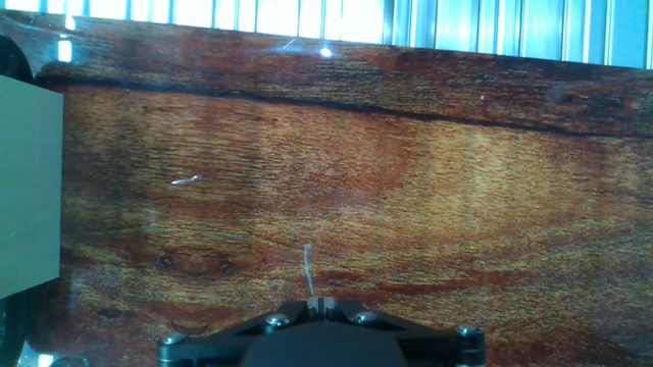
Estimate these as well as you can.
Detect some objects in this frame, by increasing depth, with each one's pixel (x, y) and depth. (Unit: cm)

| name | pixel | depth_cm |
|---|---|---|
| pale green box | [31, 116] | 37.6 |
| black round object | [13, 63] | 38.5 |

